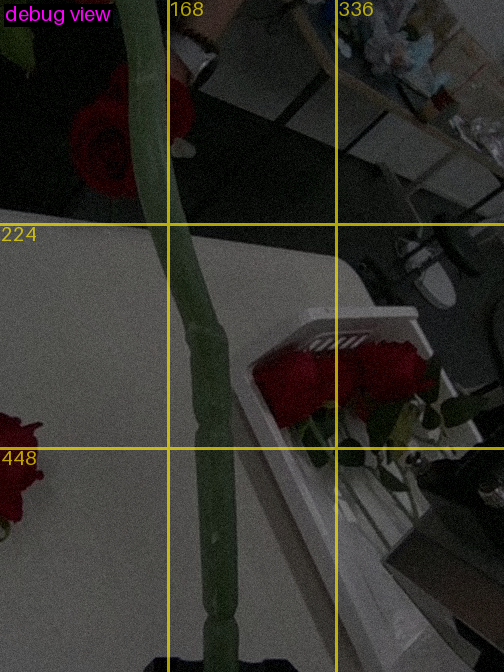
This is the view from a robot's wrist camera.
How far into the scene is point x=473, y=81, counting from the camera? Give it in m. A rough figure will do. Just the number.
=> 2.4
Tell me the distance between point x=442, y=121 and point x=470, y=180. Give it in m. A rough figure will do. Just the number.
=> 2.3
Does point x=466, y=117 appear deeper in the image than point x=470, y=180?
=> no
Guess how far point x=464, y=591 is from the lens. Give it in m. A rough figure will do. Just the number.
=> 0.1
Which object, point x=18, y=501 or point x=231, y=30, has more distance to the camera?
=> point x=231, y=30
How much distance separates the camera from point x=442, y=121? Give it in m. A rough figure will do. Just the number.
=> 2.3
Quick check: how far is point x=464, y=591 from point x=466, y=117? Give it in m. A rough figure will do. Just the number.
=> 2.9
